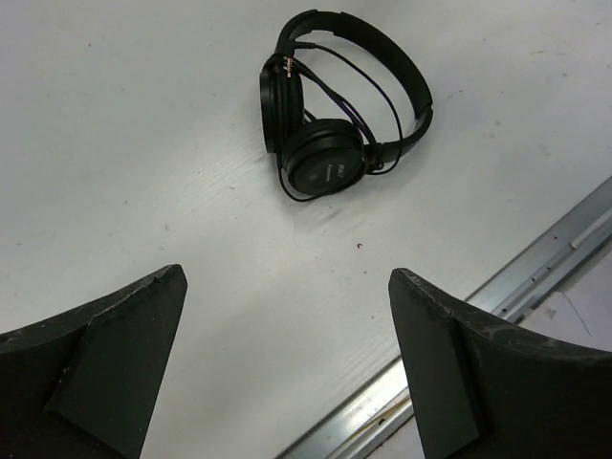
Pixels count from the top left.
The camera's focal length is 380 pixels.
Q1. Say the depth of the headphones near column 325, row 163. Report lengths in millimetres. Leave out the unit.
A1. 290

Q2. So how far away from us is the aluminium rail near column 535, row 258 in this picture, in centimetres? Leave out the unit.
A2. 33.6

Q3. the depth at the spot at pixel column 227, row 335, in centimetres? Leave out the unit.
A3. 30.5

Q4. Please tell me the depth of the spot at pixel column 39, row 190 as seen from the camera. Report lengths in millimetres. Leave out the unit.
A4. 331

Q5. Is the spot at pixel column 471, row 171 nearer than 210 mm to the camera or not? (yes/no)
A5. No

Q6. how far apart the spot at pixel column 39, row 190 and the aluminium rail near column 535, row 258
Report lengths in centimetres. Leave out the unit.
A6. 45.0

